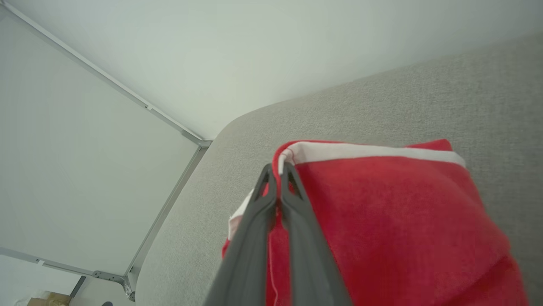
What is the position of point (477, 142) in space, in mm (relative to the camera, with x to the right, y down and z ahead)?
(128, -6, 126)

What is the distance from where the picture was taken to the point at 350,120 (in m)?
0.209

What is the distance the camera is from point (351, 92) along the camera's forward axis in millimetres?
235

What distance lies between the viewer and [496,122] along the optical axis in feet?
0.413

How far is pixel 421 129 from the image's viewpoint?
15.7 centimetres

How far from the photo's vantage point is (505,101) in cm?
12.8

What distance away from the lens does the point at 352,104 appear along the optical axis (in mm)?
222

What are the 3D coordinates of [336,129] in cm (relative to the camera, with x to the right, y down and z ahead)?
(6.7, -2.2, 21.7)

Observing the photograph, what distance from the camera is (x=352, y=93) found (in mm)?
233

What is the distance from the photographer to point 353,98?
22.6cm

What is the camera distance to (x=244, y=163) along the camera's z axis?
0.976 ft
